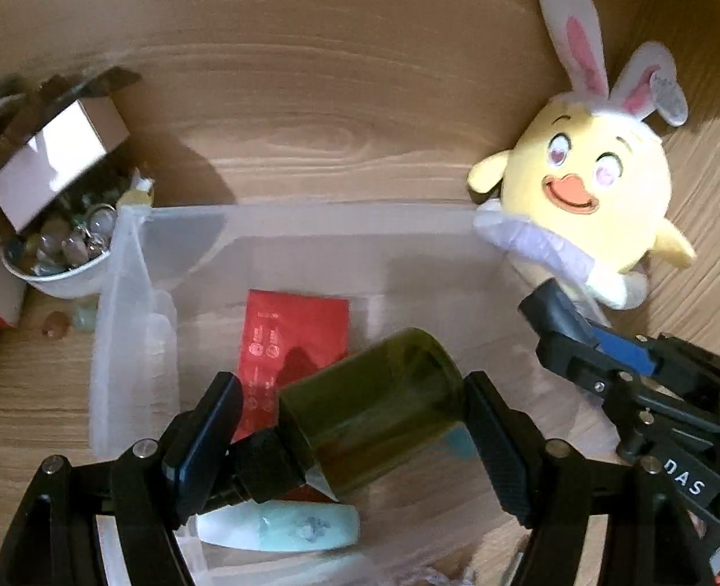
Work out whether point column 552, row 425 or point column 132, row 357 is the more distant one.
point column 552, row 425
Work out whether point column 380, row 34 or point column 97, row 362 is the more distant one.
point column 380, row 34
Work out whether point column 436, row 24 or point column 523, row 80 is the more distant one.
point column 523, row 80
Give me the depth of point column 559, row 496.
5.7 centimeters
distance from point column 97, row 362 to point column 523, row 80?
35.7 centimeters
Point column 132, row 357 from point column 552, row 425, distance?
25.6 centimeters
